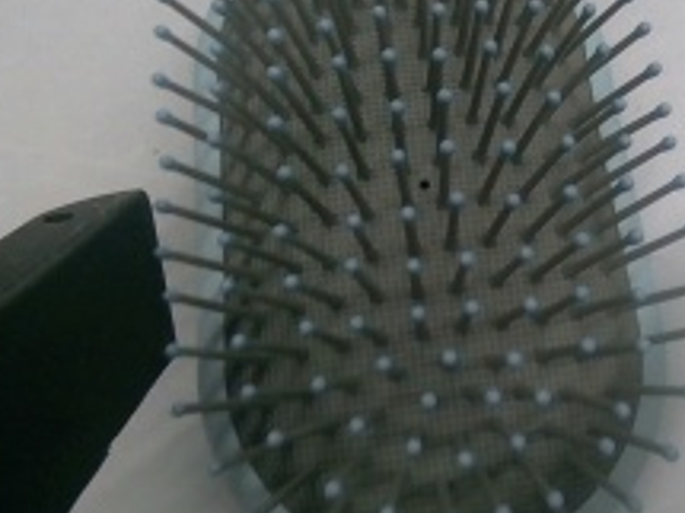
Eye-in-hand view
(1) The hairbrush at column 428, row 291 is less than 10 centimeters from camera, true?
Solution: Yes
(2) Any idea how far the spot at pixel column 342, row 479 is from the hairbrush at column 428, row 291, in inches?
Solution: Somewhere around 1.1 inches.
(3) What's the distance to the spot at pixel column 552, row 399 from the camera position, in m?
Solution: Close to 0.092 meters.
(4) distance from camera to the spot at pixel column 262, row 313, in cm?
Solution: Close to 9.1 centimeters.
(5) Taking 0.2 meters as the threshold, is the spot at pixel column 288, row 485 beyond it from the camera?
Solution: No
